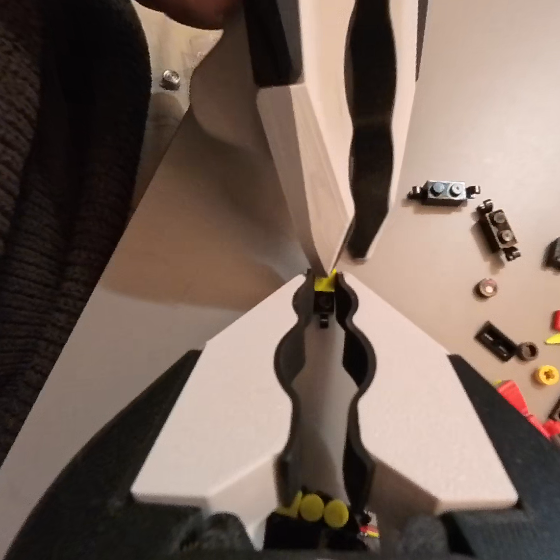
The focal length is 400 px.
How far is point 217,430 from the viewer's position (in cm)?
7.4

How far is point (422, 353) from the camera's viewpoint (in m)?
0.09

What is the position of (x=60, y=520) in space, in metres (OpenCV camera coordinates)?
(-0.033, 0.037, 0.062)

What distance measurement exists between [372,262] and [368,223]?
19 mm

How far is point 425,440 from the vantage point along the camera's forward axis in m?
0.07

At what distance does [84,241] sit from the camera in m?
0.17

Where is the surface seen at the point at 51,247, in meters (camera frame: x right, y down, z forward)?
(-0.087, -0.011, 0.168)

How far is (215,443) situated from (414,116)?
0.532 ft

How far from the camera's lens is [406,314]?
15.4 cm

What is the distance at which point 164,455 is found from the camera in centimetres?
7.1

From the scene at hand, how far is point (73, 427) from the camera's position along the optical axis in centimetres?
15.0

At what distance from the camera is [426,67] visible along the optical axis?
0.18m

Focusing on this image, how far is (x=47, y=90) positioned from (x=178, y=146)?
5.4 cm

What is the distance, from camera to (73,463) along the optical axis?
71mm

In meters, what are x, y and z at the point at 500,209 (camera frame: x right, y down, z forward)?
(0.093, -0.029, 0.156)

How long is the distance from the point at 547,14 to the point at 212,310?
20.9cm
